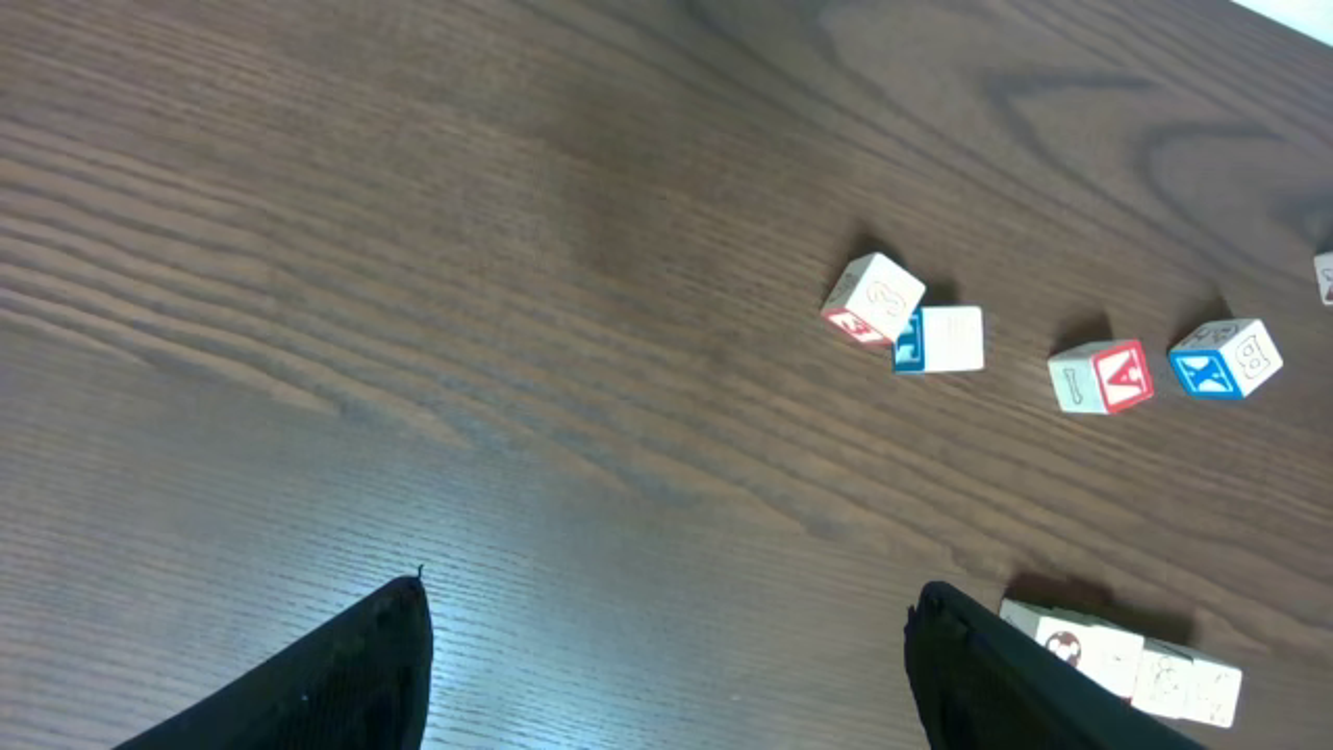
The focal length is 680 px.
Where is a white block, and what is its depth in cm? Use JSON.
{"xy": [877, 294], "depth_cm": 30.7}
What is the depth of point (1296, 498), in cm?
38.4
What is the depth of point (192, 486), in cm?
28.1
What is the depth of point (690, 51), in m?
0.323
